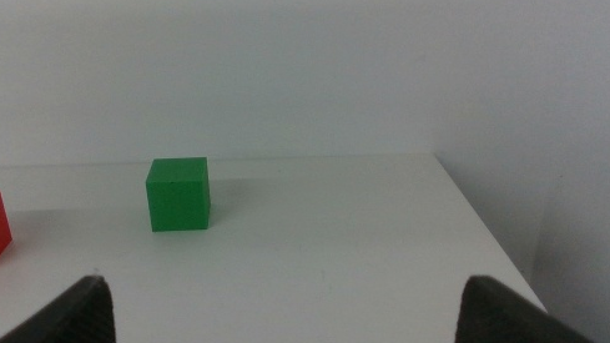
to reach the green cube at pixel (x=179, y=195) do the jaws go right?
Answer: nope
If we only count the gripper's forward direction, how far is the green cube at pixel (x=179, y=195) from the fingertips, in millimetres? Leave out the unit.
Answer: 357
